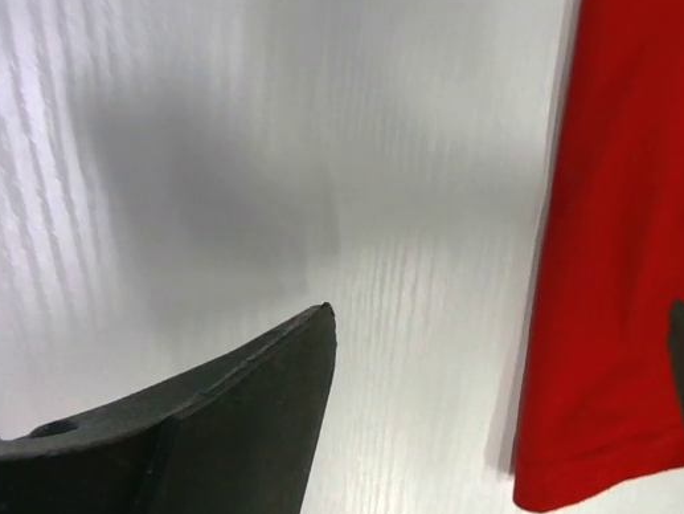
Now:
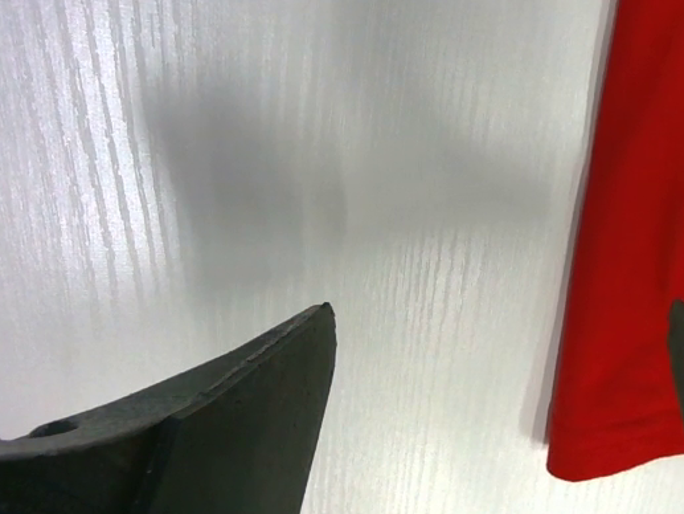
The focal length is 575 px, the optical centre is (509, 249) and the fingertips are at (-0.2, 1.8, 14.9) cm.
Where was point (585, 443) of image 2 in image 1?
[550, 473]
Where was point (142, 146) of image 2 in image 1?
[69, 150]
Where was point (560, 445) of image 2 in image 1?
[526, 477]
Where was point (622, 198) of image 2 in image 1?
[585, 215]
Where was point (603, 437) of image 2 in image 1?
[569, 466]
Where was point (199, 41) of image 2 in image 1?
[134, 35]
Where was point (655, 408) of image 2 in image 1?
[618, 434]
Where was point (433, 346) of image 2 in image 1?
[396, 378]
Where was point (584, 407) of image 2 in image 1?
[549, 436]
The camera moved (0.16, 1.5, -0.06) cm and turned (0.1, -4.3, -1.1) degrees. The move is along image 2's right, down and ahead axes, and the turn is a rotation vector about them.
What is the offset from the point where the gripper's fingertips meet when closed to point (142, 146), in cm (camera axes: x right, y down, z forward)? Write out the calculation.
Same point in image 1: (69, 150)
Lens distortion: small
Without the rotation = (69, 150) rotated by (-0.1, 4.3, 1.1) degrees = (136, 149)
Shift in x = 136 - 142 = -6 px, too small to triangulate
Depth ≈ 13.7 cm
Right of the camera ≈ -8.9 cm
Down from the camera ≈ -2.5 cm
From the fingertips = (right, down, depth) - fingertips = (-8.9, -2.5, 13.7) - (-0.2, 1.8, 14.9) = (-8.7, -4.3, -1.2) cm
Between the fingers? no
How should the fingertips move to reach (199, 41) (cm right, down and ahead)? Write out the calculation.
Same point in image 1: (134, 35)
Lens distortion: small
Without the rotation = (134, 35) rotated by (-0.1, 4.3, 1.1) degrees = (197, 39)
Shift in x = 197 - 199 = -2 px, too small to triangulate
Depth ≈ 13.4 cm
Right of the camera = (x - centre x) × depth / focal length = (199 - 509) × 13.4 / 575 = -7.2 cm
Down from the camera = (y - centre y) × depth / focal length = (41 - 249) × 13.4 / 575 = -4.8 cm
From the fingertips = (right, down, depth) - fingertips = (-7.2, -4.8, 13.4) - (-0.2, 1.8, 14.9) = (-7.0, -6.6, -1.5) cm
Between the fingers? no
